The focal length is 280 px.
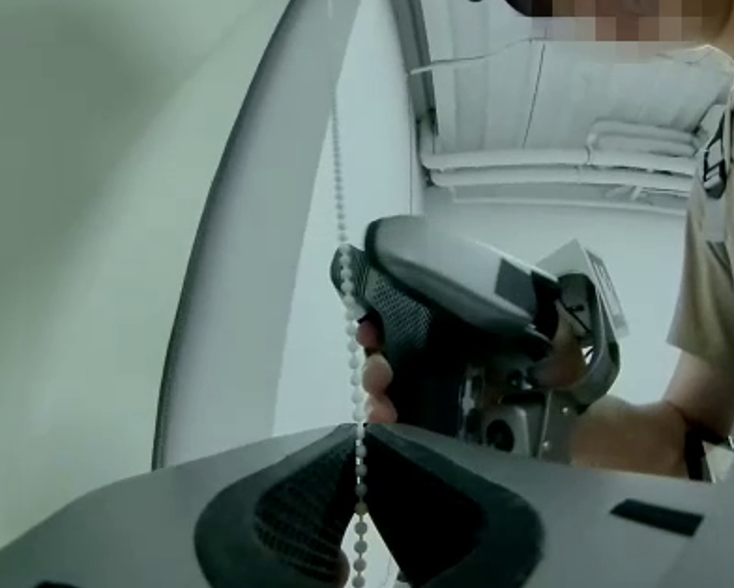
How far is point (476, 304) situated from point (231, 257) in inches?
11.88

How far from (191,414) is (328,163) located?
34.9 cm

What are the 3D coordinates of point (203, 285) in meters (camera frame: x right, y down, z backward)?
(-0.205, -0.010, -0.326)

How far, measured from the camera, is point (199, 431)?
0.272 m

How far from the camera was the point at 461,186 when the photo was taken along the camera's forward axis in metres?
1.838

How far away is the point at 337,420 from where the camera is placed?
38.9 cm

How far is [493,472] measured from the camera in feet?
0.219

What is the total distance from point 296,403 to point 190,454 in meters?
0.144

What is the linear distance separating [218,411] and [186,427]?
57 millimetres

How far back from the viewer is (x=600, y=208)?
66.36 inches

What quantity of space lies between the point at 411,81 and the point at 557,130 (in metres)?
1.020

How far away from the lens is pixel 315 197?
0.319 meters

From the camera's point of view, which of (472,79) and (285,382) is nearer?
(285,382)

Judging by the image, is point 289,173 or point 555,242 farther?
point 555,242

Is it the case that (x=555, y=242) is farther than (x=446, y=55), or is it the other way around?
(x=555, y=242)

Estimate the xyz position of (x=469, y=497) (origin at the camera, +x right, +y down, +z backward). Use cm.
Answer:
(2.5, 5.0, -5.9)

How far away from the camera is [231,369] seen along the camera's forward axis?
0.281m

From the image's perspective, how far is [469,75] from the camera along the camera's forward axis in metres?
1.309

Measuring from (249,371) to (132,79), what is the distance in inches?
13.48

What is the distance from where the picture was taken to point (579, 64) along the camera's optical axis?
106.8cm

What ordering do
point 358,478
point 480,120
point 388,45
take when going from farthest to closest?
point 480,120 → point 388,45 → point 358,478

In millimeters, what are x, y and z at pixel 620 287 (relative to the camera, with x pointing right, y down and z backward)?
(1674, -38, -1527)

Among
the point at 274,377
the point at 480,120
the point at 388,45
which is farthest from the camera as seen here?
the point at 480,120
